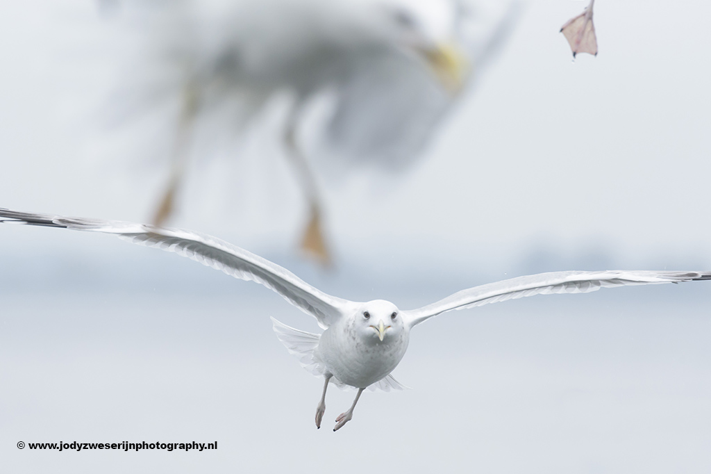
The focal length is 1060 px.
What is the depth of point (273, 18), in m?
2.24
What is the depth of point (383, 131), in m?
2.28
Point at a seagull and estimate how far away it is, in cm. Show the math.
Position in the image: (344, 323)
Opposite edges: (0, 218), (707, 278)
Size in pixels = √((707 − 0)² + (278 − 218)²) = 710 px
Actual size ≈ 125.0 cm
Distance from the camera = focal length × actual size ÷ size in pixels = 1060 × 125.0 ÷ 710 = 186.6 cm
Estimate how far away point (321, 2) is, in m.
2.25
